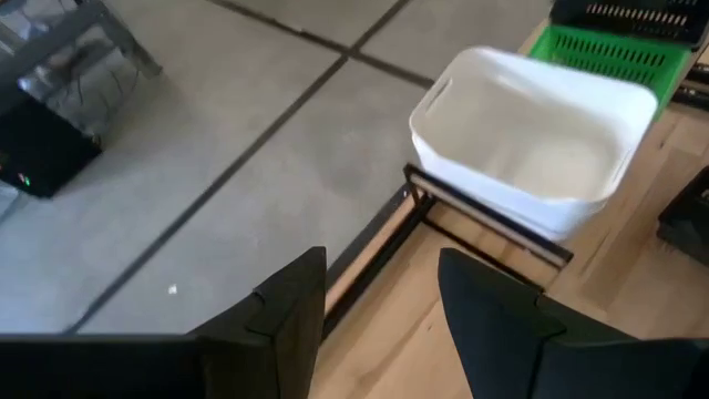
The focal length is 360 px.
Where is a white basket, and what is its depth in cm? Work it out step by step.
Pixel: (530, 126)
Endpoints: (486, 202), (559, 67)
Size in pixels = sqrt((559 - 486)^2 + (202 - 67)^2) = 153 px
True size: about 17.0 cm
Distance from the camera = focal length * true size / size in pixels = 360 * 17.0 / 153 = 40.0 cm
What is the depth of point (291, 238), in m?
1.704
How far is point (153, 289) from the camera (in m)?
1.758
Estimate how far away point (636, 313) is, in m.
0.453
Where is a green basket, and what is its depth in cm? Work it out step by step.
Pixel: (640, 61)
Endpoints: (552, 25), (675, 84)
Size in pixels = sqrt((675 - 552)^2 + (84 - 25)^2) = 136 px
True size: about 17.5 cm
Distance from the camera = focal length * true size / size in pixels = 360 * 17.5 / 136 = 46.3 cm
